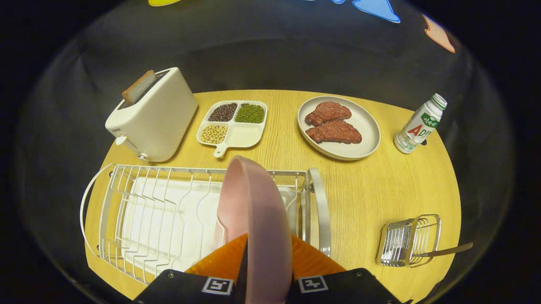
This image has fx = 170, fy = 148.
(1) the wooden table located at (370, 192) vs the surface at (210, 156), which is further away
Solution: The surface at (210, 156).
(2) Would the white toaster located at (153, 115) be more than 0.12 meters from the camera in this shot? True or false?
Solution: True.
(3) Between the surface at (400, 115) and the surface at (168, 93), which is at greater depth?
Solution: The surface at (400, 115).
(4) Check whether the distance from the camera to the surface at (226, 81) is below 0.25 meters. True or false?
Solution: False.
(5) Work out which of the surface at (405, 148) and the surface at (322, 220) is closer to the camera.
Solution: The surface at (322, 220).
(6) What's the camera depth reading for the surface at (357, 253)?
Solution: ~0.206 meters.
